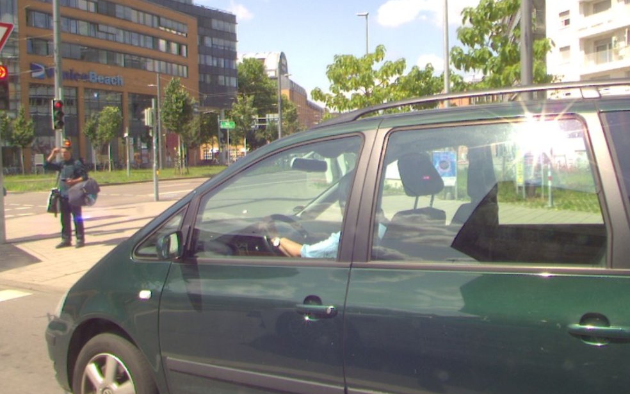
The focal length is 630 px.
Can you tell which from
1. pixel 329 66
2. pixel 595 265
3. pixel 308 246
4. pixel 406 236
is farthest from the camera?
pixel 329 66

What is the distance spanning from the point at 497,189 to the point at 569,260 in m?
0.72

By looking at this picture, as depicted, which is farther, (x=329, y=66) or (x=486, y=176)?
(x=329, y=66)

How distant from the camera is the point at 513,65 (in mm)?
19176

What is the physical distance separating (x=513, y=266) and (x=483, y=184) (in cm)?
77

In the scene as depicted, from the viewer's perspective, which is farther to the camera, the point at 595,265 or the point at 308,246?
the point at 595,265

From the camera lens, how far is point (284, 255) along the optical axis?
11.5 ft

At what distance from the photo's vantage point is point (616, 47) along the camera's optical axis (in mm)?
44390

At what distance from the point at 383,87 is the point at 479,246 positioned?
25.9 metres

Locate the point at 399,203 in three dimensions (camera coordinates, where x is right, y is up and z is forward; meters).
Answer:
(0.34, -0.02, 2.45)

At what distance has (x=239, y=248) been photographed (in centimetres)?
315

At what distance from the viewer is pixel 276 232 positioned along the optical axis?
3.11 m

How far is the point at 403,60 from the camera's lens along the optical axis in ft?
88.9

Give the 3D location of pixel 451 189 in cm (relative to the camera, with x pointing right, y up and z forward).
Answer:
(58, 3, 265)

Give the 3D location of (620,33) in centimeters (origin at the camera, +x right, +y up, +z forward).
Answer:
(2216, 1137, 4440)

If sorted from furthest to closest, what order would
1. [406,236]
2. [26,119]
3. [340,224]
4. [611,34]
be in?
1. [26,119]
2. [611,34]
3. [340,224]
4. [406,236]

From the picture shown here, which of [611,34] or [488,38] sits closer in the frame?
[488,38]

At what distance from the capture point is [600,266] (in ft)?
11.1

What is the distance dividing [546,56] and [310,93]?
40.6ft

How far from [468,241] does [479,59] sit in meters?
16.4

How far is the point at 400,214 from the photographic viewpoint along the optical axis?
8.11 ft

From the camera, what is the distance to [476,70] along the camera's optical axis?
19.7 meters

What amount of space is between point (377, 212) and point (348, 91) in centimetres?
2546
